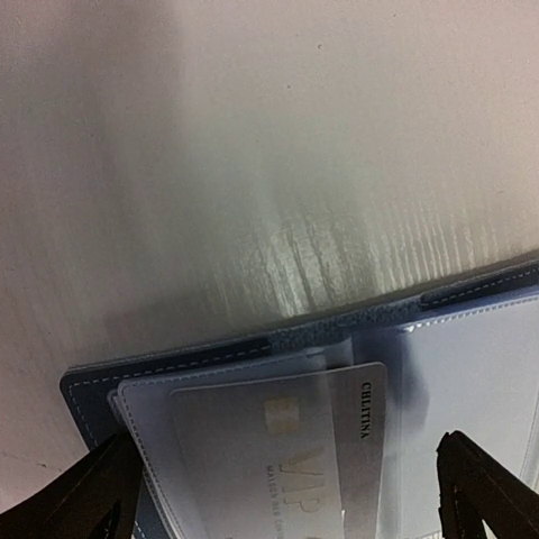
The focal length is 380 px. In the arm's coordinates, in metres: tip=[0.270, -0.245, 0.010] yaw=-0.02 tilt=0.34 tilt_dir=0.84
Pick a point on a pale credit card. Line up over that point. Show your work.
Pale credit card: at (257, 444)
Where the gripper would land: (283, 457)
Error right in the image ≈ -0.007 m
Error up in the image ≈ 0.006 m
Image right, in the arm's axes = (cos(yaw), sin(yaw)) = (cos(-0.02), sin(-0.02)) = (1.000, -0.020)
Image up, in the arm's axes = (-sin(yaw), cos(yaw)) = (0.020, 1.000)
Move = error right × image right + error up × image up = -0.007 × (1.000, -0.020) + 0.006 × (0.020, 1.000) = (-0.007, 0.006) m
Target = tip + move = (0.270, -0.245) + (-0.007, 0.006) = (0.263, -0.239) m
Distance to move = √((-0.007)² + 0.006²) = 0.009 m
Lined up before the move (within 0.02 m)? 0.009 < 0.02, so yes
